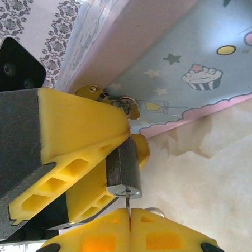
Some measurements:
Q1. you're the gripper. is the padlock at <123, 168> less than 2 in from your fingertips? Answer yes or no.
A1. yes

